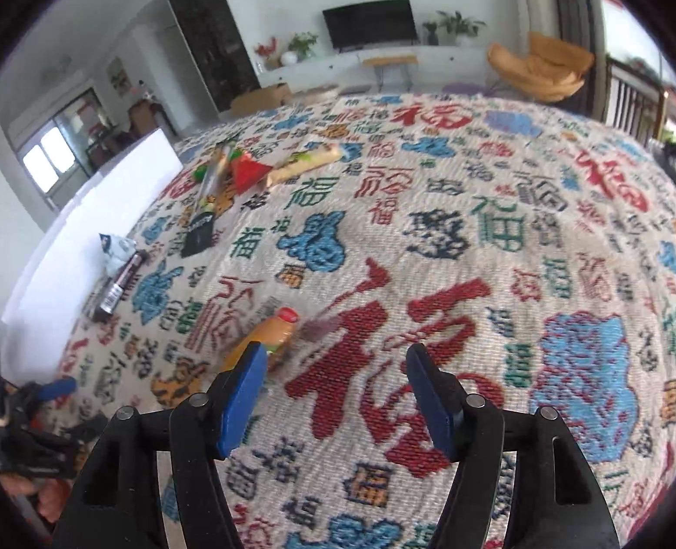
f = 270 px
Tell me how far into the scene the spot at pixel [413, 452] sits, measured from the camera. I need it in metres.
0.106 m
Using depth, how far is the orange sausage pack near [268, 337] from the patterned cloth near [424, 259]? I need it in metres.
0.112 m
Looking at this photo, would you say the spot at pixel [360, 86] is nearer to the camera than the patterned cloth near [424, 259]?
No
